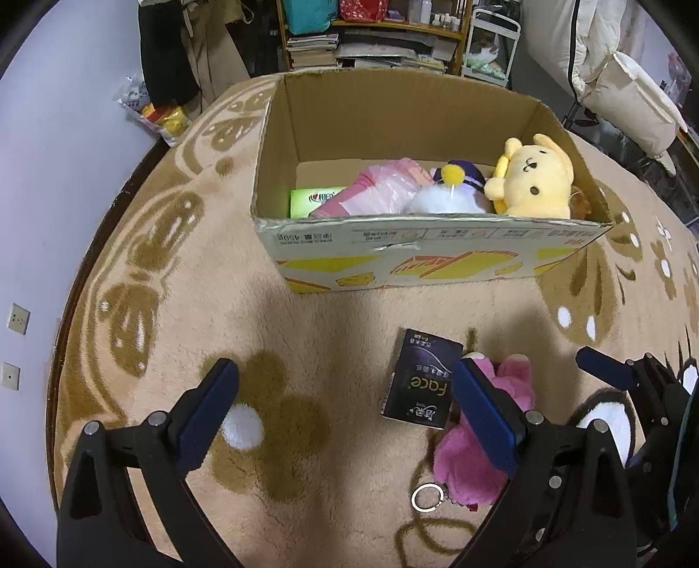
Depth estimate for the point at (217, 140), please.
Approx. 31.6cm
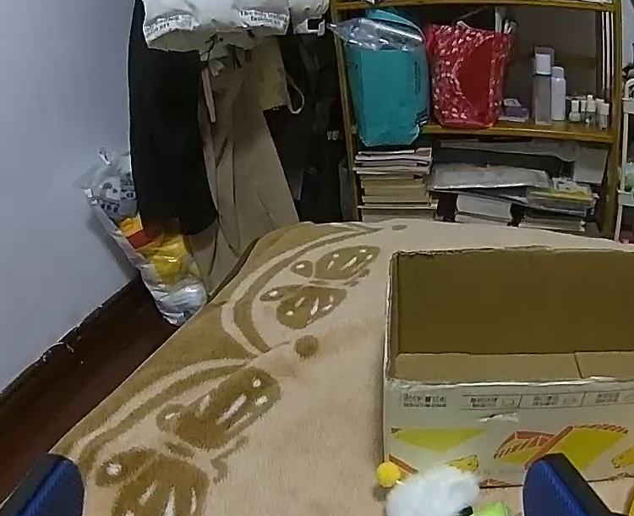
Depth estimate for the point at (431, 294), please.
Approx. 42.2cm
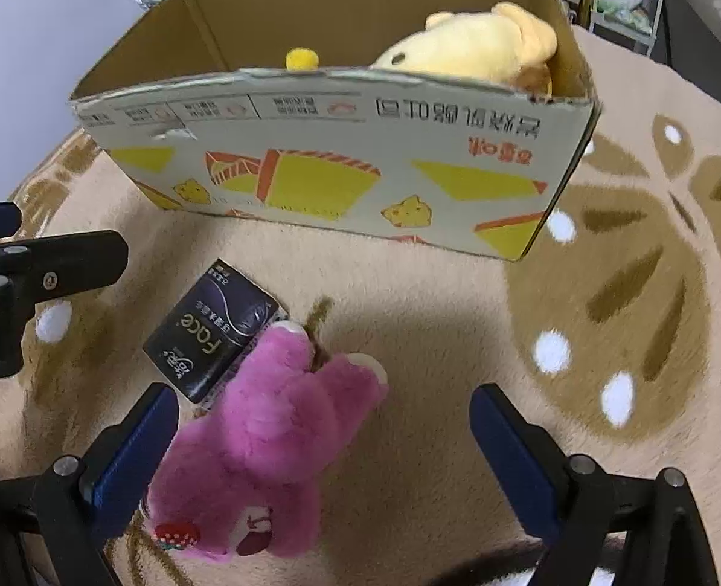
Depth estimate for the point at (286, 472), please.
Approx. 12.5cm
